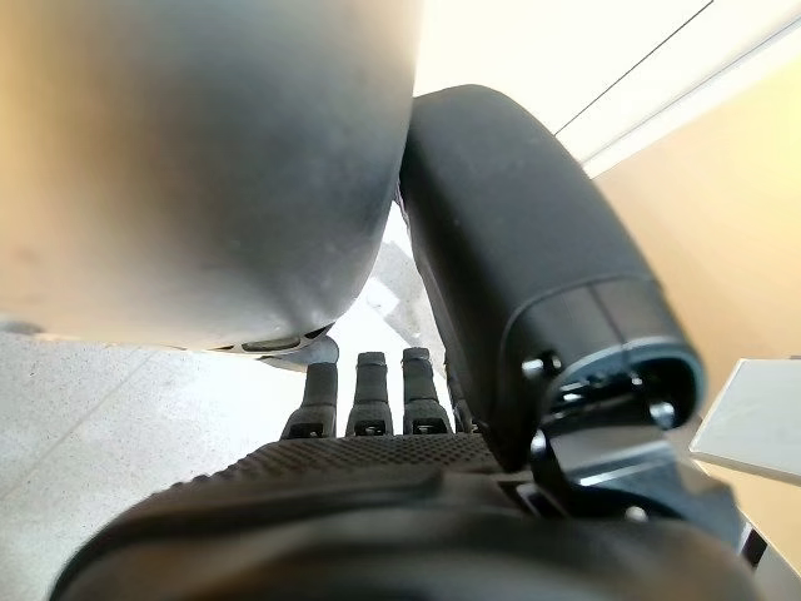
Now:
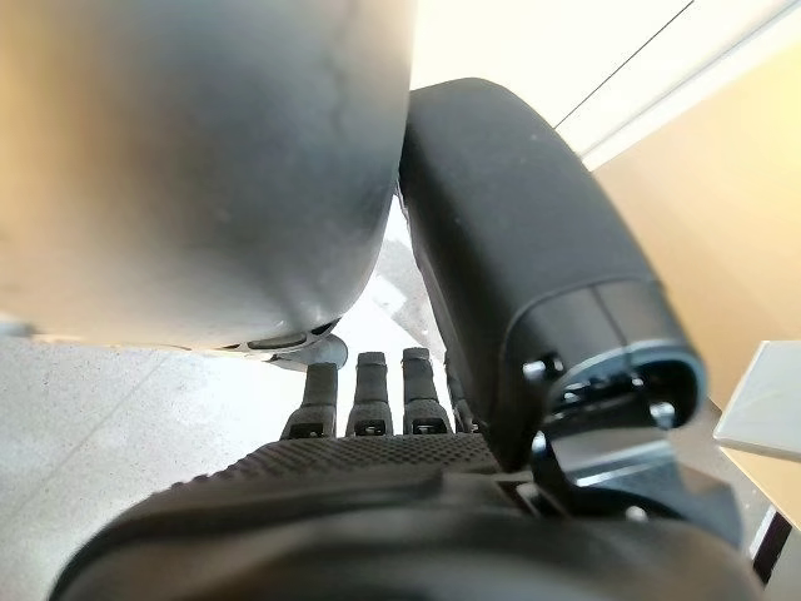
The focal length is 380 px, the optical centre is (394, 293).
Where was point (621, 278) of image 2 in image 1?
on the gripper
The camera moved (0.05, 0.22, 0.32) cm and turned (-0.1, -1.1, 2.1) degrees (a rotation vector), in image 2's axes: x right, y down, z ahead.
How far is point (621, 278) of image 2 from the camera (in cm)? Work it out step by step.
Match in image 1: it moves with the camera, so can't triangulate
Depth by eye ≈ 4.5 cm
